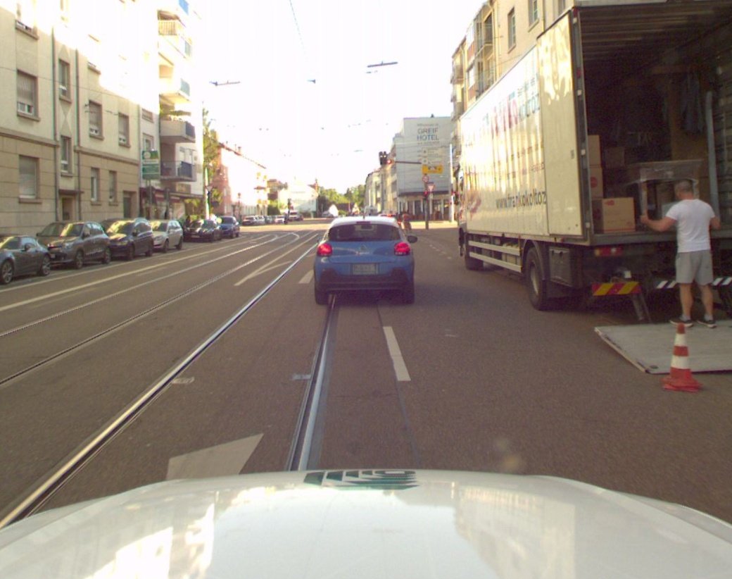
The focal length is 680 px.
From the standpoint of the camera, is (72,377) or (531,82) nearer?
(72,377)

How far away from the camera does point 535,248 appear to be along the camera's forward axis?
10.8 m

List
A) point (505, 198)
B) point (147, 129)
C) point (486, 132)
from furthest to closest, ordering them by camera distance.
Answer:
point (147, 129), point (486, 132), point (505, 198)

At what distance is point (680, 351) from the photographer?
7.35 meters

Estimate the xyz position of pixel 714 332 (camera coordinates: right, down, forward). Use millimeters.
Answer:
(3909, 444, 7863)

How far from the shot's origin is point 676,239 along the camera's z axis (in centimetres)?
801

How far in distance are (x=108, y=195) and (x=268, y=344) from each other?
2954cm

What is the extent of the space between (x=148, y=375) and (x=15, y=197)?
21991 millimetres

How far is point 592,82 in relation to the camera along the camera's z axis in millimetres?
12987

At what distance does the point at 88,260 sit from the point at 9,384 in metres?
17.1

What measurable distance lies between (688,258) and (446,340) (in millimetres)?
2944

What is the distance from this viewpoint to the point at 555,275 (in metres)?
9.90

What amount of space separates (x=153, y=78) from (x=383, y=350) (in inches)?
1564

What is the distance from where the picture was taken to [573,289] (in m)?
10.5

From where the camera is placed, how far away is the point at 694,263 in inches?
313

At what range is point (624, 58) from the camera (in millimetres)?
11055

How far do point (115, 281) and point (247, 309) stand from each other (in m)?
6.79

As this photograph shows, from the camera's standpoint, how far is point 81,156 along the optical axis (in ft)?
102

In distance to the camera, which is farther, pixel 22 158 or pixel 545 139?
pixel 22 158

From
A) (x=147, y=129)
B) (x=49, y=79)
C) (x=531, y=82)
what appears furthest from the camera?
(x=147, y=129)

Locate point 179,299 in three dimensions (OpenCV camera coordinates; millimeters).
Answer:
(-3496, 151, 12750)

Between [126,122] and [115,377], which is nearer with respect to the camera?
[115,377]

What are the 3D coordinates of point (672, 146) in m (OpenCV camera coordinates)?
(4.71, -2.19, 10.44)
